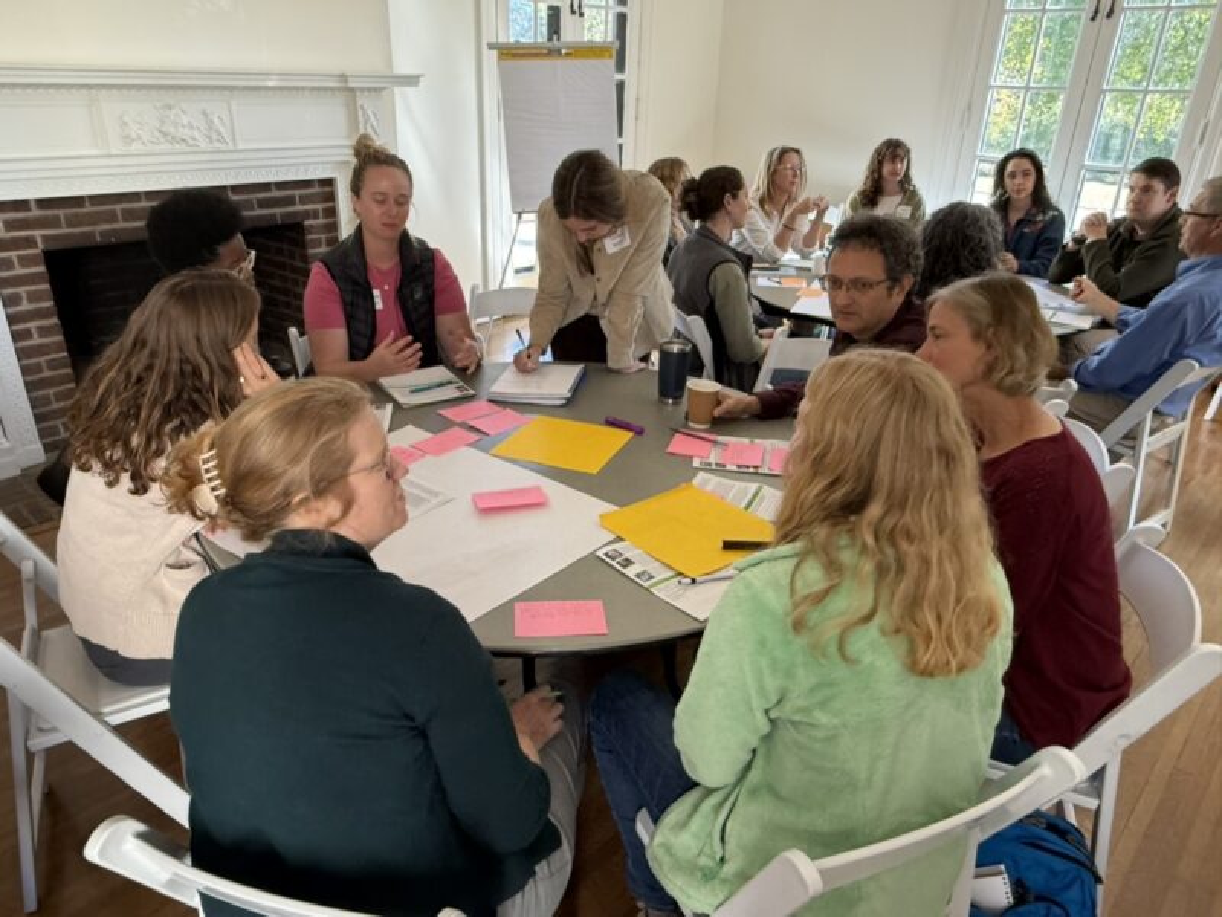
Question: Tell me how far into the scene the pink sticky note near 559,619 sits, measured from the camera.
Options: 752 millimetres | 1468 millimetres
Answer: 1468 millimetres

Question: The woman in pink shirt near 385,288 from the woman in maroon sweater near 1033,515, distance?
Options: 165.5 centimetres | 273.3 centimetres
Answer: 165.5 centimetres

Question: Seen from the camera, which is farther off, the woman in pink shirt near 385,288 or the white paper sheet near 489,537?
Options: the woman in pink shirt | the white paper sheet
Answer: the woman in pink shirt

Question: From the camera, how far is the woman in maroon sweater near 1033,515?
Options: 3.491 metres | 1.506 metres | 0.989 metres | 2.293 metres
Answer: 1.506 metres

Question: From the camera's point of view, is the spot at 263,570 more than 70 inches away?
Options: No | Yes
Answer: No

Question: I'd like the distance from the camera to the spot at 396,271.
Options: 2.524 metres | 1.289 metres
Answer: 2.524 metres

